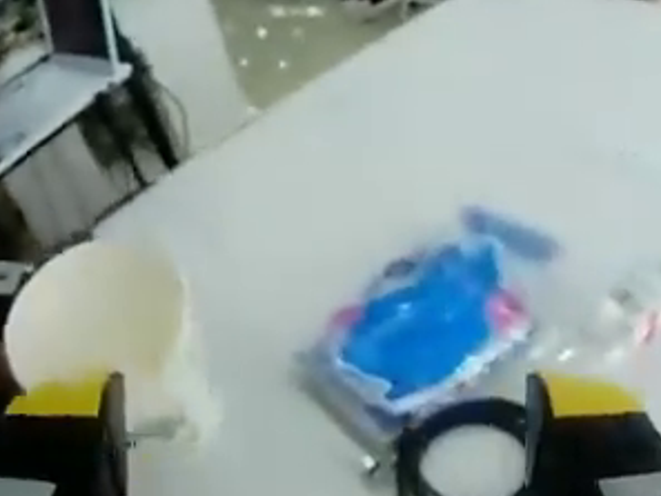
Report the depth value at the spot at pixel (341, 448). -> 314 millimeters.
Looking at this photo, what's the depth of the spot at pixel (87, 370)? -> 135 millimeters.
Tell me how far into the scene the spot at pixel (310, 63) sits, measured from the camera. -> 2849 millimeters.
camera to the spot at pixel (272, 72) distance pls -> 2898 millimeters.
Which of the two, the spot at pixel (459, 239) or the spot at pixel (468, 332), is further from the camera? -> The spot at pixel (459, 239).
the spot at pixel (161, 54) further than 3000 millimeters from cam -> No.
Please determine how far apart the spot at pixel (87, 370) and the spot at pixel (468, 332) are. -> 256 millimeters.
